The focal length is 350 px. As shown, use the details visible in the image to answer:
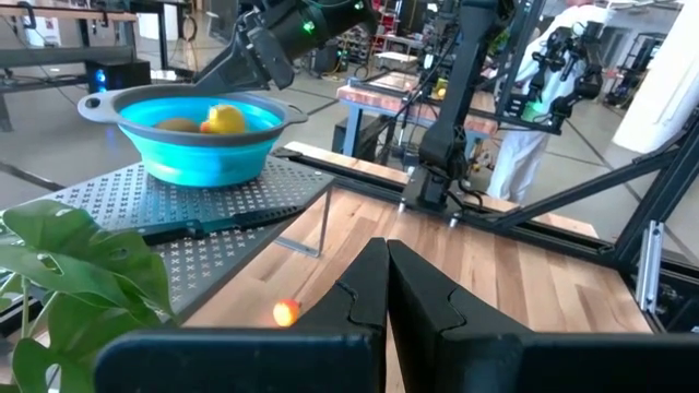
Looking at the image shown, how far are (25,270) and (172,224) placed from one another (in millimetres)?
169

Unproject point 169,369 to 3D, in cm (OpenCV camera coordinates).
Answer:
(-1.8, 1.7, 3.5)

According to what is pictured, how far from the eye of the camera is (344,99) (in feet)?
5.869

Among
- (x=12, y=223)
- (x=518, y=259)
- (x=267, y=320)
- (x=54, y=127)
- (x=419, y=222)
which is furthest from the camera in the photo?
(x=54, y=127)

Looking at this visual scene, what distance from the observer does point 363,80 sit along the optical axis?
6.575 ft

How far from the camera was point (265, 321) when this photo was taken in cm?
42.7

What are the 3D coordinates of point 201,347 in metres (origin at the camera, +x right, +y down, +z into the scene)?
(-0.015, 0.015, 0.034)

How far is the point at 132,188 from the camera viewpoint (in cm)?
38.6

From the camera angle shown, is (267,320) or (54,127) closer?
(267,320)

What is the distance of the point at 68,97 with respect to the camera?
319.2cm

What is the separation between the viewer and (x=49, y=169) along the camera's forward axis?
7.078 feet

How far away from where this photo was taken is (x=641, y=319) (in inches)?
21.30

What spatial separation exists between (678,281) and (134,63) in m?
3.606

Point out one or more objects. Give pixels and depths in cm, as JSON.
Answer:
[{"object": "black-handled knife", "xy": [208, 227], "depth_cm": 33.8}]

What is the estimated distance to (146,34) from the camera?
388.5cm

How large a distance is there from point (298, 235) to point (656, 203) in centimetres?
60.3

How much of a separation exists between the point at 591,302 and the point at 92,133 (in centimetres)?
329.5

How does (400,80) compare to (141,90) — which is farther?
(400,80)
